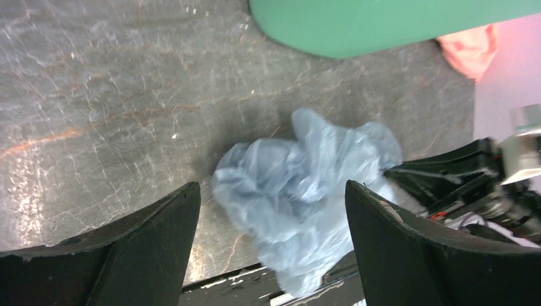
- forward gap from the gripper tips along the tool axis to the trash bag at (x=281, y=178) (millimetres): 69
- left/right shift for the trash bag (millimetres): right: 8
